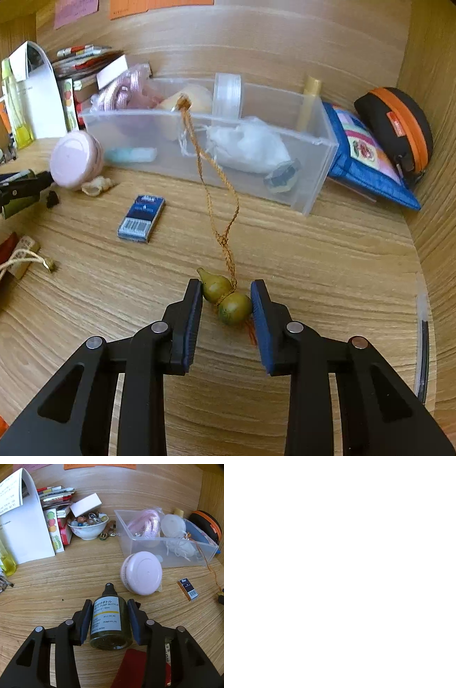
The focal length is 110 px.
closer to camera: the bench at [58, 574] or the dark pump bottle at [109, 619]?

That's the dark pump bottle.

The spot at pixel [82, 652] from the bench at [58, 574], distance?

Estimated: 14.5 cm.

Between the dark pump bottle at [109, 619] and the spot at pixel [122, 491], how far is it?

Around 33.1 cm, point to point.

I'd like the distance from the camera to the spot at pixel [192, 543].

I'd say 15.2 cm.

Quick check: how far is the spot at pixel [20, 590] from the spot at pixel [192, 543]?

Roughly 35.1 cm in a straight line.

